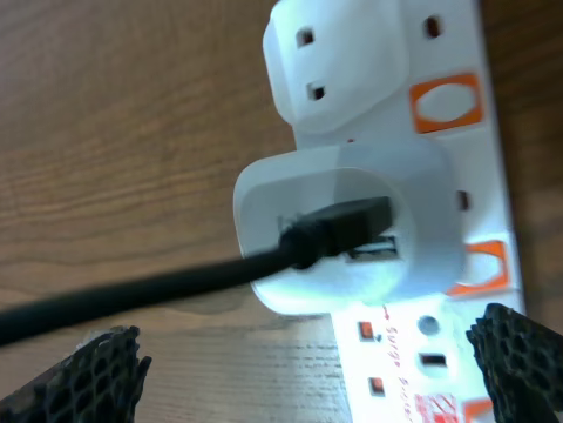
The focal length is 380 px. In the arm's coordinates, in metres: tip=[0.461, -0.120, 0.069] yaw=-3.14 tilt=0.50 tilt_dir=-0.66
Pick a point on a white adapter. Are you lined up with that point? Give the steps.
White adapter: pixel (407, 266)
Going straight down, the gripper lands at: (320, 318)
Offset right in the picture ≈ 0.024 m
Offset up in the picture ≈ 0.020 m
Picture right, in the arm's axes = (cos(yaw), sin(yaw)) = (cos(-3.14), sin(-3.14)) = (-1.000, -0.002)
Picture up, in the arm's axes = (-sin(yaw), cos(yaw)) = (0.002, -1.000)
Move = offset right × picture right + offset up × picture up = 0.024 × (-1.000, -0.002) + 0.020 × (0.002, -1.000) = (-0.024, -0.020) m
Goal = tip + move = (0.461, -0.120) + (-0.024, -0.020) = (0.437, -0.140) m
Distance to move = √((-0.024)² + (-0.020)²) = 0.031 m
Lined up (within 0.02 m)? 0.031 ≥ 0.02, so no
